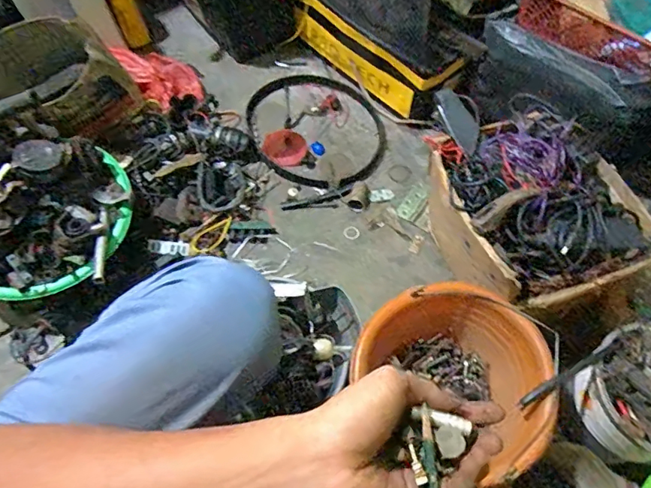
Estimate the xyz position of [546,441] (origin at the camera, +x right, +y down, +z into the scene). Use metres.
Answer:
(0.260, 0.232, 0.566)

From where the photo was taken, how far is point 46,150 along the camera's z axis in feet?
2.365

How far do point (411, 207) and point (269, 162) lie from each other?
292 mm

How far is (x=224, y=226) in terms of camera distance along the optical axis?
35.13 inches

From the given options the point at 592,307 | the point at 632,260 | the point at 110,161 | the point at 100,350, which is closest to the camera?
the point at 100,350

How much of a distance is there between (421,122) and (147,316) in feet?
2.623

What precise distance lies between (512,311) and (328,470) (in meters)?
0.442

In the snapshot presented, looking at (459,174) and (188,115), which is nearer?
(459,174)

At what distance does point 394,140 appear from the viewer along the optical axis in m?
1.059

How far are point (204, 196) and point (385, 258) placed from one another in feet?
1.158

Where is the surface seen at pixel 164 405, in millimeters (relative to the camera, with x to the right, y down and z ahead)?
(-109, 111, 349)

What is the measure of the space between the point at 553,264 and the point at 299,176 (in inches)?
20.24

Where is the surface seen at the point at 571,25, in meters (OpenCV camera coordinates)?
(0.428, -0.380, 0.798)

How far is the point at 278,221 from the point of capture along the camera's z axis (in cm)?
91.3

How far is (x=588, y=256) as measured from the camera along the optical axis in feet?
1.986

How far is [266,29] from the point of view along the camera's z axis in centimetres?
111.6

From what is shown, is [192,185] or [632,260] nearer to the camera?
[632,260]

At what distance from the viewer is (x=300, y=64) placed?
1129 millimetres

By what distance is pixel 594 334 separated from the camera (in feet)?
2.301

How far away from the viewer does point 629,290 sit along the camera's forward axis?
27.36 inches

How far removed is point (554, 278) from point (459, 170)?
19.8 centimetres

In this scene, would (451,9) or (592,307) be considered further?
(451,9)

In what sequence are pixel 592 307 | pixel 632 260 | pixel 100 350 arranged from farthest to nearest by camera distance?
pixel 592 307
pixel 632 260
pixel 100 350
